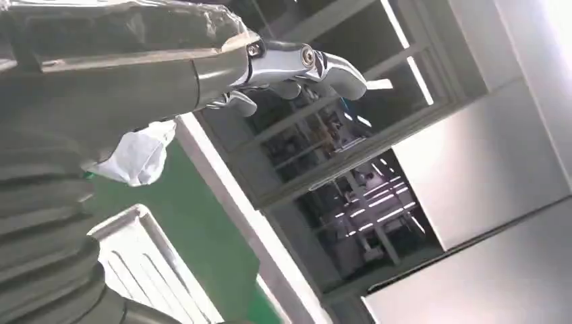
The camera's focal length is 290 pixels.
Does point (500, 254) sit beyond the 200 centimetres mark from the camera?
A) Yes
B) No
A) Yes
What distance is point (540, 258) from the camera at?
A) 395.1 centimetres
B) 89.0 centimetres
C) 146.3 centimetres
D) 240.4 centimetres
D) 240.4 centimetres
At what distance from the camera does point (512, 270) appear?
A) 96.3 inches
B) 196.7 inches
A) 96.3 inches
